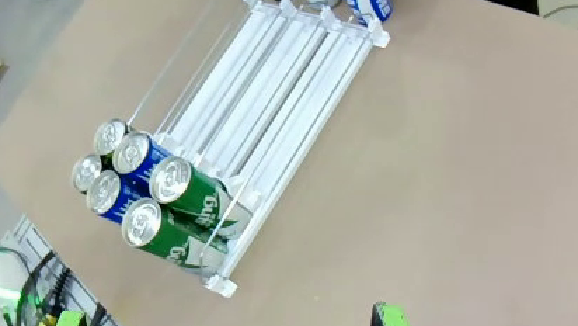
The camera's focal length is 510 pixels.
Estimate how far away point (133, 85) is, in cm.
84.4
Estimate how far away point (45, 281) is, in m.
0.962
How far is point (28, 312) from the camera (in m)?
0.927
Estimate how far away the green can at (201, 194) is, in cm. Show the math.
True size ≈ 4.8 cm
Endpoints: (187, 218), (211, 179)
Size in pixels = sqrt((211 - 187)^2 + (218 - 179)^2) = 46 px
Distance from the camera = focal length * true size / size in pixels = 510 * 4.8 / 46 = 53.2 cm
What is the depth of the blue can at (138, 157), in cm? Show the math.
True size ≈ 4.9 cm
Endpoints: (124, 176), (152, 140)
Size in pixels = sqrt((152 - 124)^2 + (176 - 140)^2) = 46 px
Distance from the camera = focal length * true size / size in pixels = 510 * 4.9 / 46 = 54.3 cm
